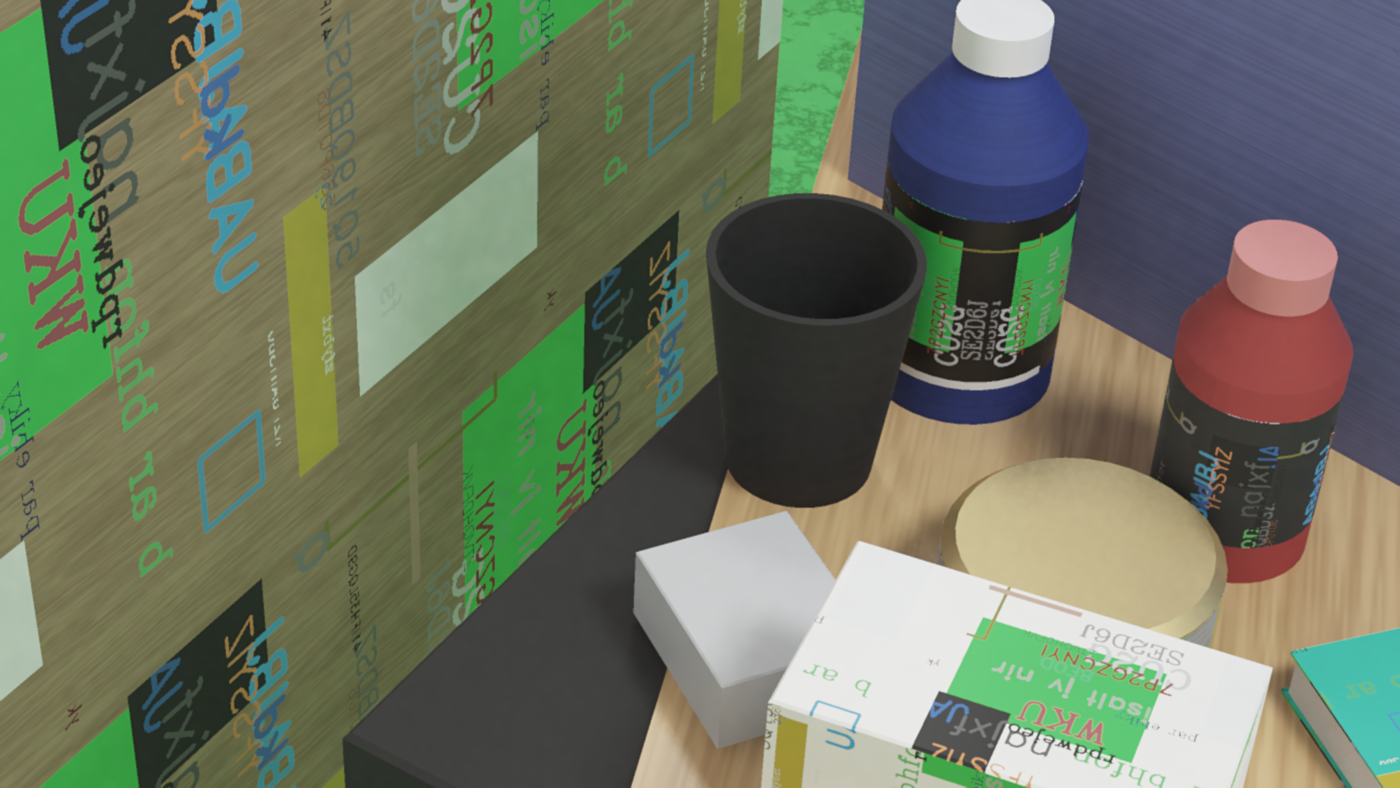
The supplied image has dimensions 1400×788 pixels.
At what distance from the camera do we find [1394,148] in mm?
835

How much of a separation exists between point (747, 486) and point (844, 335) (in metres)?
0.08

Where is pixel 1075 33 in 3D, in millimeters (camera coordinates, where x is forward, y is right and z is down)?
(905, 123, -118)

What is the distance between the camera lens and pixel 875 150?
39.28 inches

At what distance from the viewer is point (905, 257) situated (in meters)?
0.85

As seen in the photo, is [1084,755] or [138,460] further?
[138,460]

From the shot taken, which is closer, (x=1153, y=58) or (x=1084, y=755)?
(x=1084, y=755)

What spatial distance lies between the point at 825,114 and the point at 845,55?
0.322 feet

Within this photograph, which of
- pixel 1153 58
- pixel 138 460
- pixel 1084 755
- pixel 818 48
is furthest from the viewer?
pixel 818 48

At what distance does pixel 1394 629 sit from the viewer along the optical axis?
819 millimetres

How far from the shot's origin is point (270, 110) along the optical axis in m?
1.22

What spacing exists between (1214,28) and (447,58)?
1.808 ft

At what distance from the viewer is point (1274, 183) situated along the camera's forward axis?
2.869ft

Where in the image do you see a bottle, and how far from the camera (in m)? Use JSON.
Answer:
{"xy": [987, 215], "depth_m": 0.855}

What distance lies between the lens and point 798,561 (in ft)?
2.68

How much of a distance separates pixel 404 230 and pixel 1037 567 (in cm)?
61.9

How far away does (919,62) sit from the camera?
96.2cm

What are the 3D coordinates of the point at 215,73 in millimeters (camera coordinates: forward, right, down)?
(1174, -206, -137)
